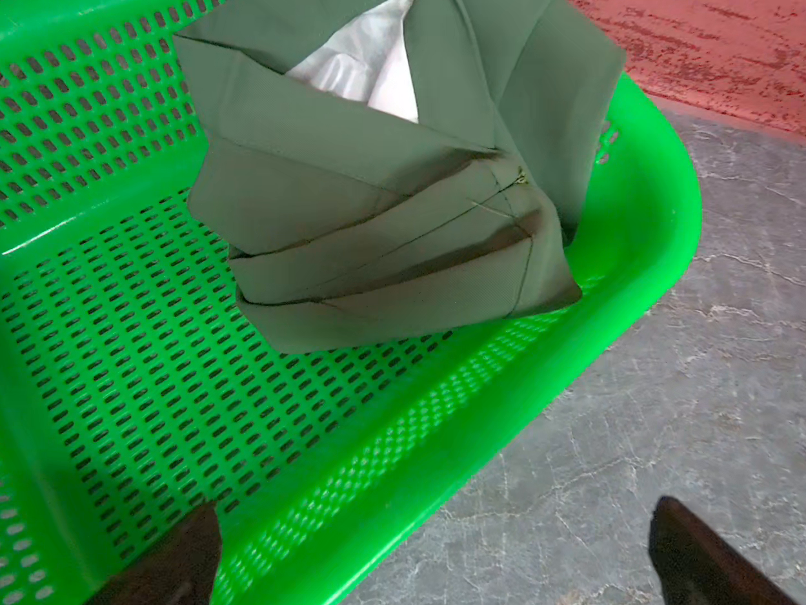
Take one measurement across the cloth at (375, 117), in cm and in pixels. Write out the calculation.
True size: about 20.6 cm
Endpoints: (206, 132), (610, 97)
Size in the image = sqrt((610 - 206)^2 + (132 - 97)^2) = 406 px
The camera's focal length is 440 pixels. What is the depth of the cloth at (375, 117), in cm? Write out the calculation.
Depth = focal length * true size / size in the image = 440 * 20.6 / 406 = 22.3 cm
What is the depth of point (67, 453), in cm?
21.4
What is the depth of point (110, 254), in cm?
25.0
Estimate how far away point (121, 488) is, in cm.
21.5
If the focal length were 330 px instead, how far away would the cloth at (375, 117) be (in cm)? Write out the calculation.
Depth = focal length * true size / size in the image = 330 * 20.6 / 406 = 16.7 cm
